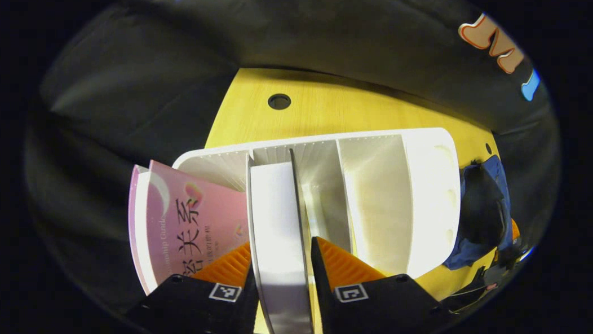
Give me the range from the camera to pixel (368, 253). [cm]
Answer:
That's 29.0 centimetres.
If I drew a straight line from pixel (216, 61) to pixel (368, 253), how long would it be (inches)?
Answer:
roughly 23.7 inches
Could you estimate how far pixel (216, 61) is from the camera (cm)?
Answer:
Estimated at 35.5 centimetres.
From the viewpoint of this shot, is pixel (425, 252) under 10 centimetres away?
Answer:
No.
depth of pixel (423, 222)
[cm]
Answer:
Roughly 16.6 centimetres.
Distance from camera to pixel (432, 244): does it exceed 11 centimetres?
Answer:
Yes.
